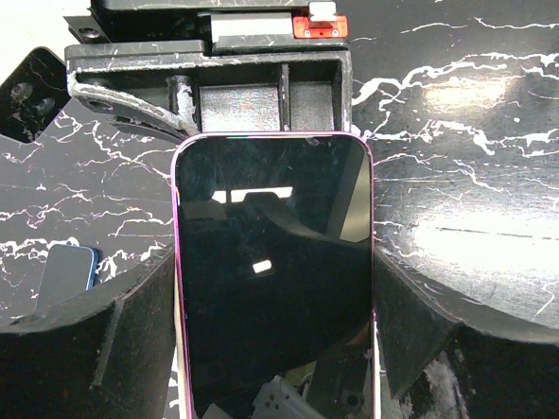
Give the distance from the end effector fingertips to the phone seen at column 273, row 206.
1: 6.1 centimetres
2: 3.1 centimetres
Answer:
2: 3.1 centimetres
